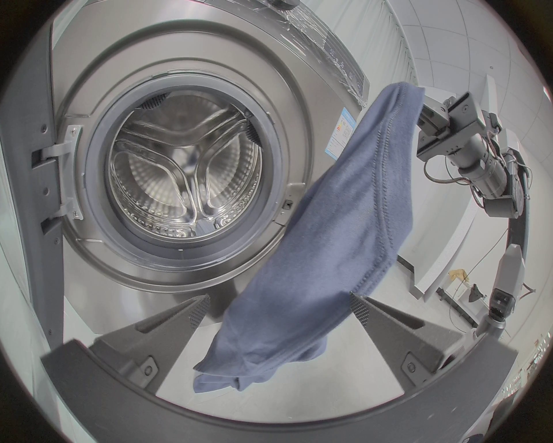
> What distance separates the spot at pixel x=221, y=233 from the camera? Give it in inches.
From the lens, the spot at pixel x=221, y=233 is about 13.3 in away.
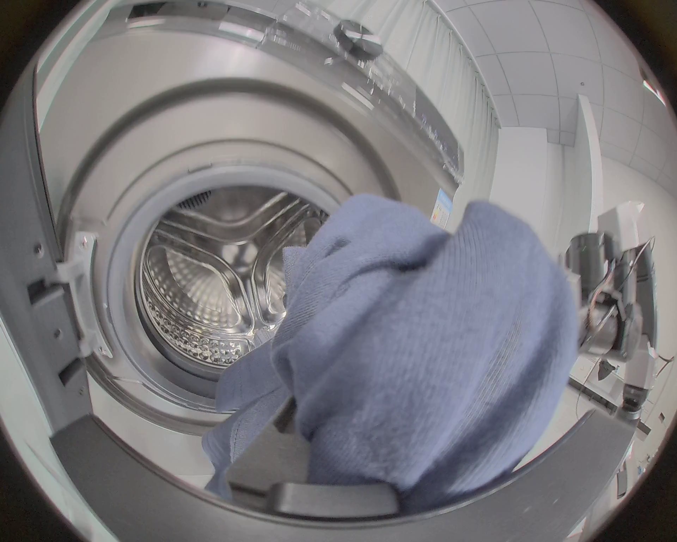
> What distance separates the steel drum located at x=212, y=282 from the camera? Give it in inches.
From the lens, the steel drum located at x=212, y=282 is about 15.9 in away.
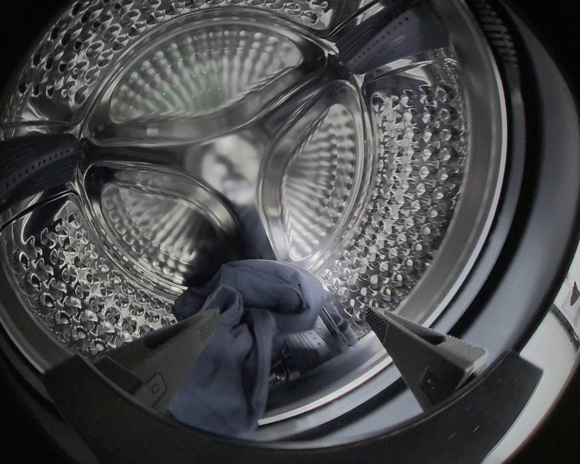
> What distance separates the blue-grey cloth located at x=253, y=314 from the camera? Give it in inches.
From the lens, the blue-grey cloth located at x=253, y=314 is about 5.1 in away.
